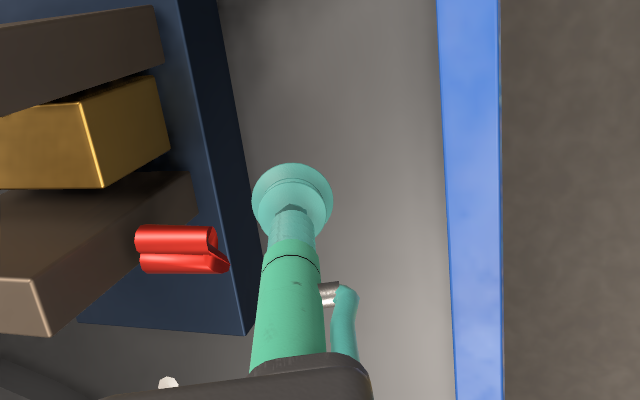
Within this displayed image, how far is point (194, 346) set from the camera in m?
0.500

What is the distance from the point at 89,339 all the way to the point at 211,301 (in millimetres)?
199

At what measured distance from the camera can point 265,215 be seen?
0.217 m

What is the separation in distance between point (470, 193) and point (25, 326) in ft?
0.765

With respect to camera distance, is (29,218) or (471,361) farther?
(471,361)

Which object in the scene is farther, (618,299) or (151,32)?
(618,299)

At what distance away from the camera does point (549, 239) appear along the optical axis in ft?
4.093

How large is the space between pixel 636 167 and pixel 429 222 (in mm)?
935

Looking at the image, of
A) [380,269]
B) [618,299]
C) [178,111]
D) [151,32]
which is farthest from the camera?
[618,299]

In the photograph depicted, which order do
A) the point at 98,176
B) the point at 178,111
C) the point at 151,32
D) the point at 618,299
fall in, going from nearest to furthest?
the point at 98,176 < the point at 151,32 < the point at 178,111 < the point at 618,299

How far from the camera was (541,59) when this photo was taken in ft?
3.653

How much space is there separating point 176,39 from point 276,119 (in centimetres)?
8.7

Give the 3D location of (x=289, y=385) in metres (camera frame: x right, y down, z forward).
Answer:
(-0.003, 0.020, 0.061)

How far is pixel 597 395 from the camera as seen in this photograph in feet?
4.460

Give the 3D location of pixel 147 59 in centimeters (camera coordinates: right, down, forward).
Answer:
(-9.8, -8.0, 32.6)

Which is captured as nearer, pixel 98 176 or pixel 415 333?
pixel 98 176

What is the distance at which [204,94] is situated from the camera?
35.6 cm

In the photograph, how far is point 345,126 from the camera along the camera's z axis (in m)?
0.380

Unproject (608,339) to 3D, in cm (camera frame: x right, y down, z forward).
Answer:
(65.2, 31.5, 129.6)

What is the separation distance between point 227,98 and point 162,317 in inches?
6.72

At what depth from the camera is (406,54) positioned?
350 mm

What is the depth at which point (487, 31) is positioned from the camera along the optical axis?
28.5 cm
